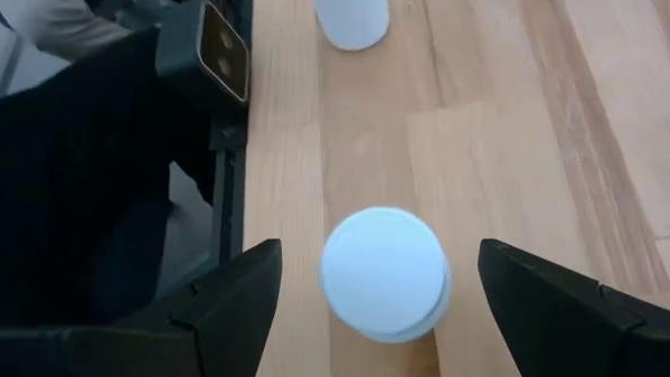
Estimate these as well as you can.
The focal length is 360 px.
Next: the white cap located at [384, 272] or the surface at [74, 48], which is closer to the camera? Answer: the white cap located at [384, 272]
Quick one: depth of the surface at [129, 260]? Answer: ~20.2 in
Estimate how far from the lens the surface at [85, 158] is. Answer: ~18.2 in
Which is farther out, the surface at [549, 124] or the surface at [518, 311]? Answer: the surface at [549, 124]
